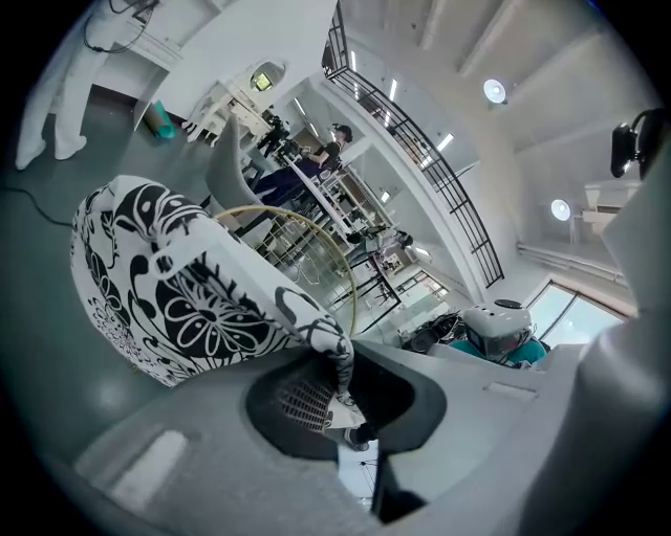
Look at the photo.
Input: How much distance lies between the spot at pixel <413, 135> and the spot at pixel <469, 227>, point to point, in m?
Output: Looks like 2.74 meters.
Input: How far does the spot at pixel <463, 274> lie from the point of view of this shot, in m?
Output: Its depth is about 3.39 meters.
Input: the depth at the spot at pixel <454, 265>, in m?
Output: About 3.52 meters from the camera.
